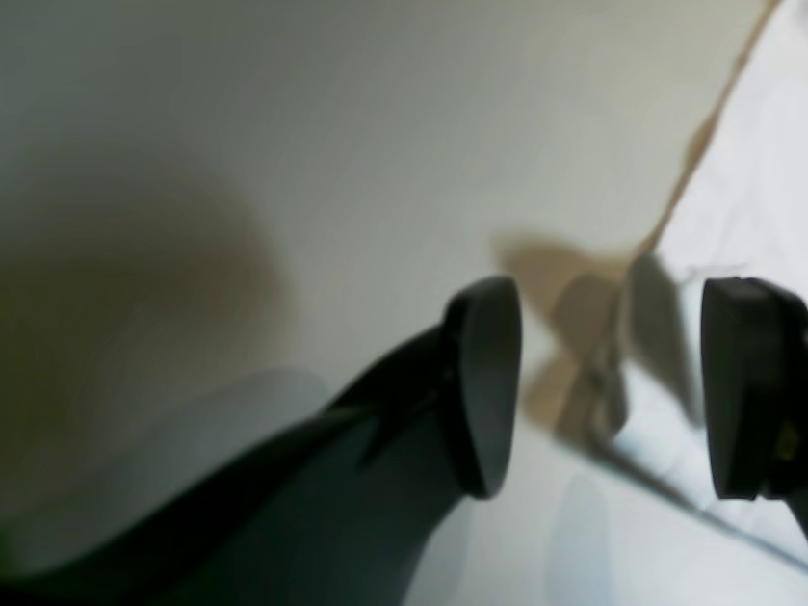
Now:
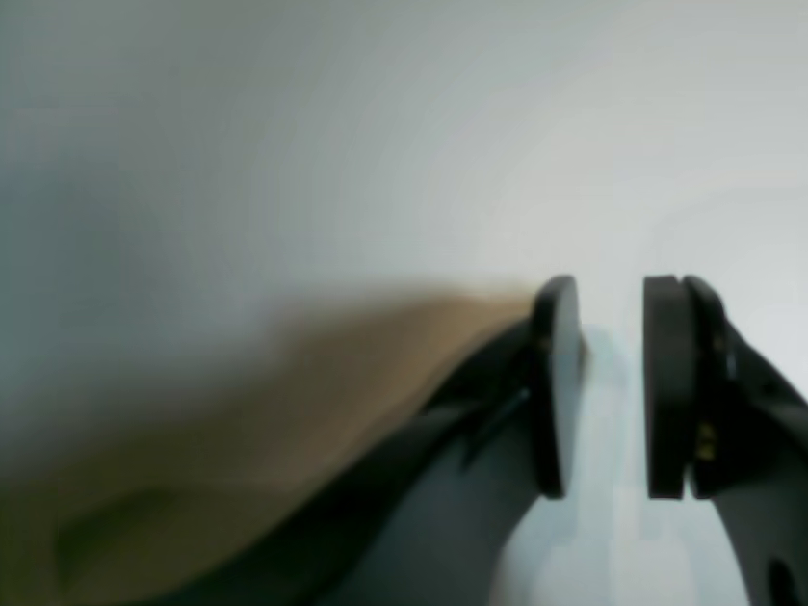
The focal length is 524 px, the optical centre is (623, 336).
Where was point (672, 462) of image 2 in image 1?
on the gripper
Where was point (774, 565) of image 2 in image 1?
on the gripper
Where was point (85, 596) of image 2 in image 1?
out of view
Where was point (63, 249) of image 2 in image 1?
out of view
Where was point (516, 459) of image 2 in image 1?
on the gripper
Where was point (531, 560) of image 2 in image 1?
out of view
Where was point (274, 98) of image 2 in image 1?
out of view
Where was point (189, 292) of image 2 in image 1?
out of view
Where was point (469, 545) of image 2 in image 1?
on the gripper
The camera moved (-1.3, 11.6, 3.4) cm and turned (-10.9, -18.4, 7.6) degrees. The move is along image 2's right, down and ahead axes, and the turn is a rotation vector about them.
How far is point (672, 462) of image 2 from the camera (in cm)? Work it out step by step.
In image 1: it moves with the camera, so can't triangulate
Estimated depth: about 9.7 cm
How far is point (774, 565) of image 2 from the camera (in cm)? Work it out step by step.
In image 1: it moves with the camera, so can't triangulate
Estimated depth: about 7.9 cm
